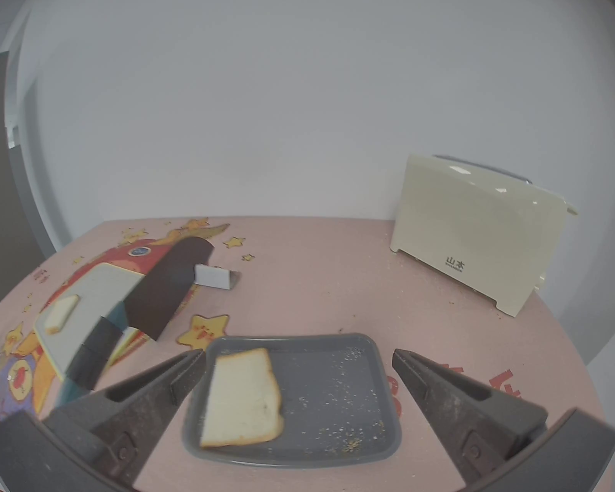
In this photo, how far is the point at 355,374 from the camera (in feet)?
0.497

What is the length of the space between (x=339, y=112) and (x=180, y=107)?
0.356 metres

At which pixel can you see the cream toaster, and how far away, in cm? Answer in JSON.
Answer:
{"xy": [474, 229], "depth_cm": 20.4}

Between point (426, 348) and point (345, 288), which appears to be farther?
point (345, 288)

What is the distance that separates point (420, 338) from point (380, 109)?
1.279 feet

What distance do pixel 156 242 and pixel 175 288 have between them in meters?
0.243

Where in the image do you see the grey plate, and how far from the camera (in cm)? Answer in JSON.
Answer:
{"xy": [339, 414], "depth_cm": 12.2}

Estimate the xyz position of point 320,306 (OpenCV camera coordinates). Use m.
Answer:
(0.015, 0.070, 0.226)

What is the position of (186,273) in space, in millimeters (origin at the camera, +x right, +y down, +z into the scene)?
(-158, 35, 232)

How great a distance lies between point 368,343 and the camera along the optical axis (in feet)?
0.552

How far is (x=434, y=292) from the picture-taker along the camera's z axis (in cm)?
23.7

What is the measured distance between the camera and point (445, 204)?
227 mm

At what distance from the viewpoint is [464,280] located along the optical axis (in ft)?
0.755

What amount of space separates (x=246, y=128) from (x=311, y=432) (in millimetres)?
484

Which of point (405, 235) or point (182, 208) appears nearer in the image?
point (405, 235)

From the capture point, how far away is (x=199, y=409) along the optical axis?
0.386 feet

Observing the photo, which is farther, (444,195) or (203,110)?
(203,110)

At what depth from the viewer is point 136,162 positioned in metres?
0.426

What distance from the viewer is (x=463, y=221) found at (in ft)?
0.699
